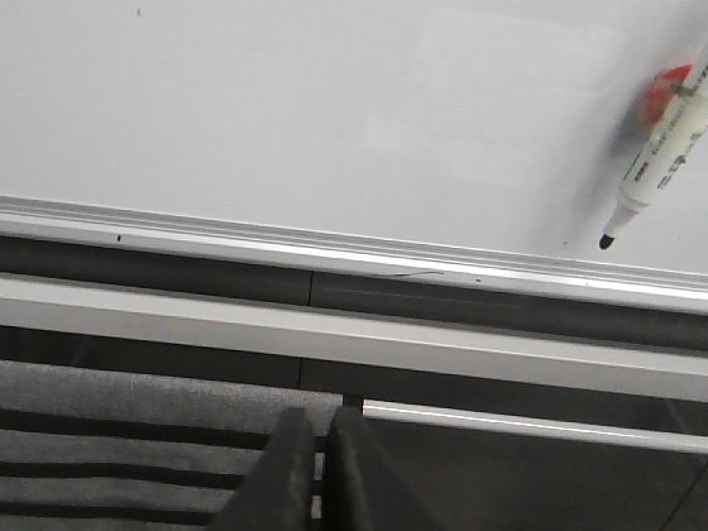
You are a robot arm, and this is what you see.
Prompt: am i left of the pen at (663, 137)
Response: yes

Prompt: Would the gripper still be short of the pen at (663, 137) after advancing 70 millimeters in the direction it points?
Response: yes

